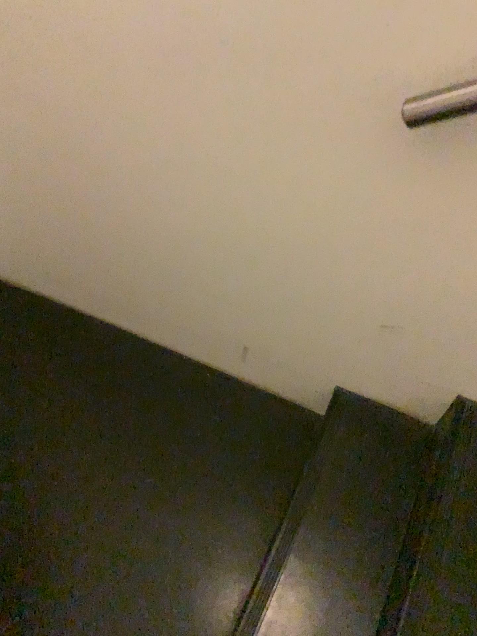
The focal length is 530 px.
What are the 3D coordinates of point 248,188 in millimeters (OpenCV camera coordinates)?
(22, -248, 1078)

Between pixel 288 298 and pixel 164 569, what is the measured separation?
2.41ft

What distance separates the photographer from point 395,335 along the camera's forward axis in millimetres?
1204

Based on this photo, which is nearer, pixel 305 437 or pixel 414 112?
pixel 414 112

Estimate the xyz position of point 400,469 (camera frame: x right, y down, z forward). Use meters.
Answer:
(0.40, 0.39, 1.30)

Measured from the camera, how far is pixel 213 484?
1448 mm

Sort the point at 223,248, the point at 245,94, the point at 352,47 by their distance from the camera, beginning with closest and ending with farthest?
1. the point at 352,47
2. the point at 245,94
3. the point at 223,248

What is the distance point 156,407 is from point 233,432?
9.5 inches

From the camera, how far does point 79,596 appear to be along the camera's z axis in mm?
1271

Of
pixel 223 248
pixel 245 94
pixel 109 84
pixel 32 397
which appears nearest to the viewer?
pixel 245 94

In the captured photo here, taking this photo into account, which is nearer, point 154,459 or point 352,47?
point 352,47

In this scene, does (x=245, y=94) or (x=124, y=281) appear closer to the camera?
(x=245, y=94)

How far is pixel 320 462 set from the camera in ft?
4.30

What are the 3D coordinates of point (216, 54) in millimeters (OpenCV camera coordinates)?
(-36, -431, 893)

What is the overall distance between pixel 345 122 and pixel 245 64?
7.5 inches

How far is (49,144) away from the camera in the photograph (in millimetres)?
1269

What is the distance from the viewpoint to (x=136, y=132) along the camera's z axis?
1104 millimetres

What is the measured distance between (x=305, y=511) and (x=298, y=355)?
40 centimetres

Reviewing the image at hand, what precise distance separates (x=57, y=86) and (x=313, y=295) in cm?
71

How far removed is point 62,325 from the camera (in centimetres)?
178

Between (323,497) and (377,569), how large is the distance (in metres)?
0.19

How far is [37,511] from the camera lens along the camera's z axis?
139cm

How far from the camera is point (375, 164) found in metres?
0.91
